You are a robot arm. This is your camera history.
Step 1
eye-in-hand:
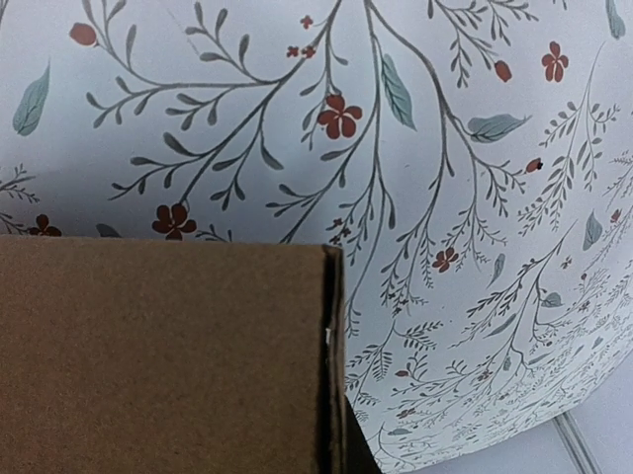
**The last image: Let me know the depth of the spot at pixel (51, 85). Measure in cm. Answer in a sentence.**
The camera is 8.2 cm from the spot at pixel (51, 85).

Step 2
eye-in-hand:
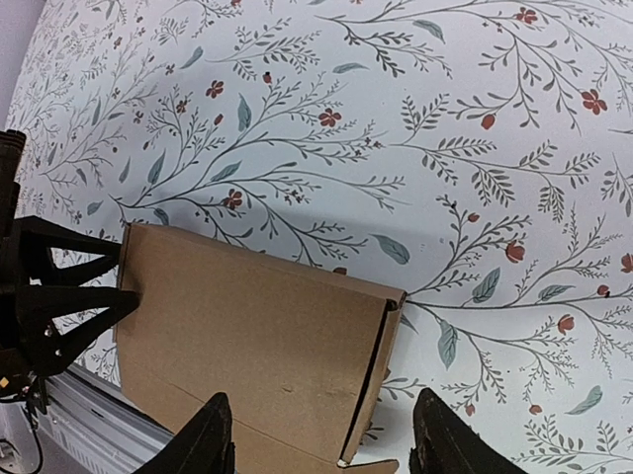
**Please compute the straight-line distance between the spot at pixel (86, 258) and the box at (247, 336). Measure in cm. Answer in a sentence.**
It's about 24.4 cm.

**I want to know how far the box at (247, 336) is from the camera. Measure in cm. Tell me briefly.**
Approximately 16.6 cm.

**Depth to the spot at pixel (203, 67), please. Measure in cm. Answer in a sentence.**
It's roughly 25.4 cm from the lens.

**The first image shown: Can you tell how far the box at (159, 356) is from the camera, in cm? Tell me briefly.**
Roughly 6.8 cm.

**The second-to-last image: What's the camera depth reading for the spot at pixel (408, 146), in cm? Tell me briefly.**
Roughly 11.9 cm.

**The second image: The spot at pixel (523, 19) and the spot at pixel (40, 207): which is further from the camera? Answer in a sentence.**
The spot at pixel (40, 207) sits farther back.

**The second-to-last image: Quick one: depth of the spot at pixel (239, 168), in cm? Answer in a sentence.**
The depth is 11.4 cm.

